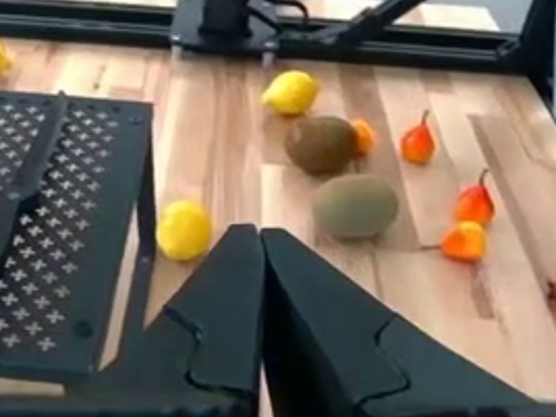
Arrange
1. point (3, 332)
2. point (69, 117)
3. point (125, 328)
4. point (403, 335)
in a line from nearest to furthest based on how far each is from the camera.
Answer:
point (403, 335)
point (3, 332)
point (69, 117)
point (125, 328)

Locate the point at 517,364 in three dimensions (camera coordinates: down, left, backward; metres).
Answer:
(0.108, -0.166, -0.506)

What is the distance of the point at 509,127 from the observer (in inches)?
28.99

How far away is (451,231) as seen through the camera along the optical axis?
22.73 inches

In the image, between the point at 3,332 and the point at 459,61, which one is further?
the point at 459,61

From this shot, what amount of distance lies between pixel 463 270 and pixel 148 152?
0.931 feet

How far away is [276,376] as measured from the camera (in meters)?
0.092

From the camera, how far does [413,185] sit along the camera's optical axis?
643 millimetres

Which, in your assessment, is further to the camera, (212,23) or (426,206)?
(212,23)

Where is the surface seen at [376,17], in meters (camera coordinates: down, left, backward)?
(-0.223, -0.113, -0.787)

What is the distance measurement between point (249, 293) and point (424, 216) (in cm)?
54.6

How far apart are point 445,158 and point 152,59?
1.113ft

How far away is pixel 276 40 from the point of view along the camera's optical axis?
782 millimetres

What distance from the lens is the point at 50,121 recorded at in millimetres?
423

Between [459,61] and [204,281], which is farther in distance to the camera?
[459,61]

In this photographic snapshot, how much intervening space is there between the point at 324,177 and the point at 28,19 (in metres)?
0.430

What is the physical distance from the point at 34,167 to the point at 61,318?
0.111 metres

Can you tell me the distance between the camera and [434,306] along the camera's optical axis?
0.537 metres

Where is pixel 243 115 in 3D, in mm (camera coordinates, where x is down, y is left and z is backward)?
(-97, 37, -695)

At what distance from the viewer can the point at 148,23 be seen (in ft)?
2.665

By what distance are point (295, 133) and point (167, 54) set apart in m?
0.230

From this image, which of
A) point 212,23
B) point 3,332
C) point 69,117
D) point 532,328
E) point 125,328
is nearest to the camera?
point 3,332

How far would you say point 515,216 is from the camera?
0.628 m
